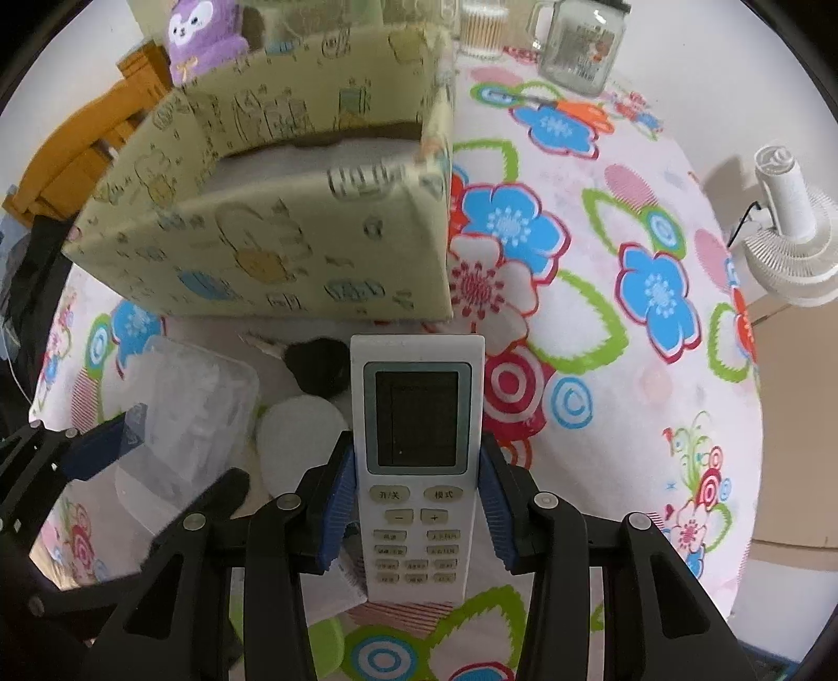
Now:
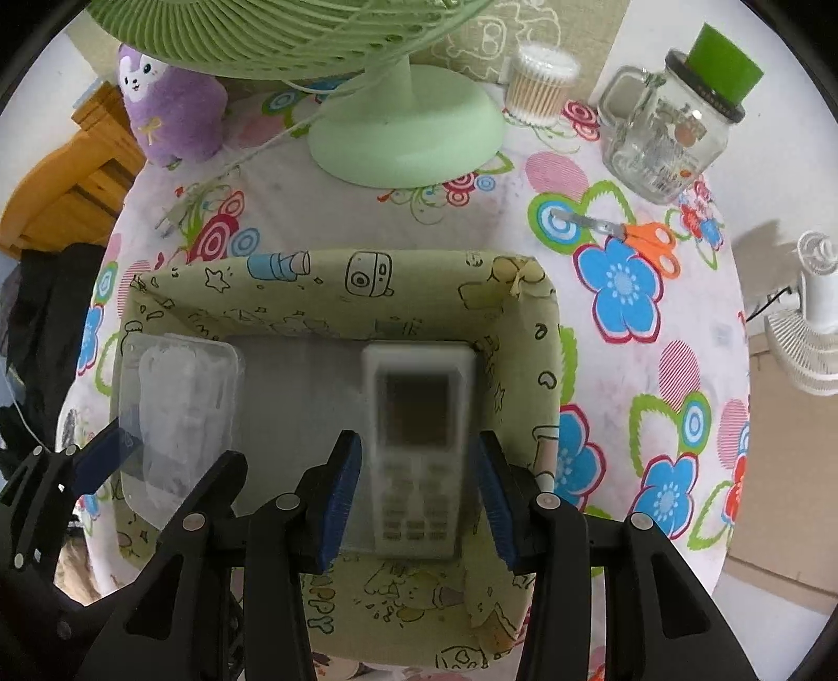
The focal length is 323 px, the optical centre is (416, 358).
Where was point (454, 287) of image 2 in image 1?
[385, 39]
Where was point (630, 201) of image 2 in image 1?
[562, 93]
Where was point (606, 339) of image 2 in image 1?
[543, 150]
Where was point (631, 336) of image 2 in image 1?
[570, 152]
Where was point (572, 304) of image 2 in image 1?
[508, 130]
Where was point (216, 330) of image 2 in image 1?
[218, 143]
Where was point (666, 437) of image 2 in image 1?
[633, 229]
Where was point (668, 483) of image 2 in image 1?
[653, 274]
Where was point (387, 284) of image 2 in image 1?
[346, 44]
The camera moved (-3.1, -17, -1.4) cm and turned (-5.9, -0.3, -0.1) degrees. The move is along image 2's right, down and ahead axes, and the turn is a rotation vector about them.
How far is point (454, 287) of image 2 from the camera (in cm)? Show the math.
Match in image 1: (385, 39)
Lens distortion: too large to triangulate
Depth by eye ≈ 11.0 cm
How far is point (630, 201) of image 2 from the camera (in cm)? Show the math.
Match in image 1: (562, 93)
Lens distortion: too large to triangulate
Depth by eye ≈ 21.4 cm
